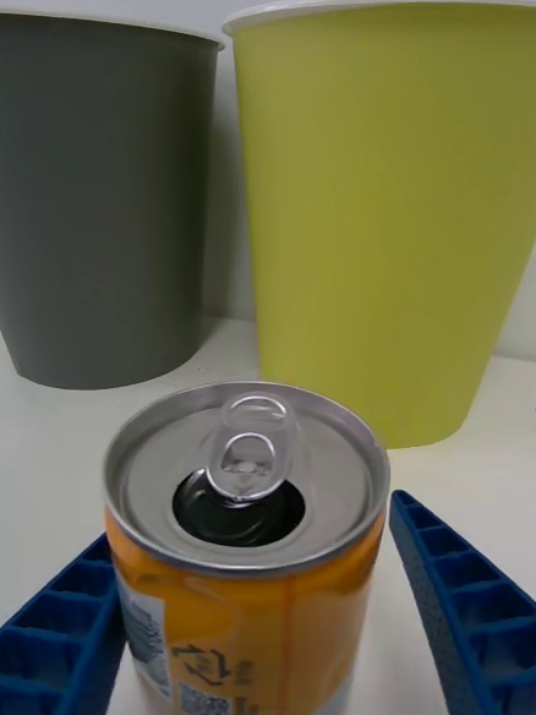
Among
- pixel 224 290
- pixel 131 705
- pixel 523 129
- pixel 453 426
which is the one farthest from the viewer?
pixel 224 290

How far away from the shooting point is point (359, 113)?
20.8 cm

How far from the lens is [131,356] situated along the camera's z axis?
356 mm

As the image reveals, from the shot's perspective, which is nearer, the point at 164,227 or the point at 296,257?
the point at 296,257

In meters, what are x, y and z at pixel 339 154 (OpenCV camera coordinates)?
(0.033, -0.092, 0.221)

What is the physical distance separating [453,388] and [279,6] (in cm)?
21.9

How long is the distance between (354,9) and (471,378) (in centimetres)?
21.1

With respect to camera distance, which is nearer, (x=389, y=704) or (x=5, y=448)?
(x=389, y=704)

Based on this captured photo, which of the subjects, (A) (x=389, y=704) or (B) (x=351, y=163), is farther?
(B) (x=351, y=163)

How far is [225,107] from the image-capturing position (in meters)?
0.404

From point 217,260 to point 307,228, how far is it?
0.227 metres

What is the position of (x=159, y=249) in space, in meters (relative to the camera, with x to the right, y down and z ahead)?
(-0.074, -0.074, 0.331)

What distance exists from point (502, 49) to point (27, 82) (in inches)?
8.82

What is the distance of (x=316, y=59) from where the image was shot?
0.204 m

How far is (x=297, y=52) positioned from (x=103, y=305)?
0.648 feet

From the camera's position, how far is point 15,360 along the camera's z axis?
1.209ft

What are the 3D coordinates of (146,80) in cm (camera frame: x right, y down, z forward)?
(-6.8, -15.5, 27.1)

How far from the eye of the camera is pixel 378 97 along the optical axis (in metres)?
0.202

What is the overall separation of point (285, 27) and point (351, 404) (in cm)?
19.5

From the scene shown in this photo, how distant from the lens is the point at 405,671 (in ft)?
0.586

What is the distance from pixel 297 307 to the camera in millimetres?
279

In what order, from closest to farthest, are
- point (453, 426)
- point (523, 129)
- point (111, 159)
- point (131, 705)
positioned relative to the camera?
1. point (131, 705)
2. point (523, 129)
3. point (111, 159)
4. point (453, 426)

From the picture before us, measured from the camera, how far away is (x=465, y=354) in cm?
28.1
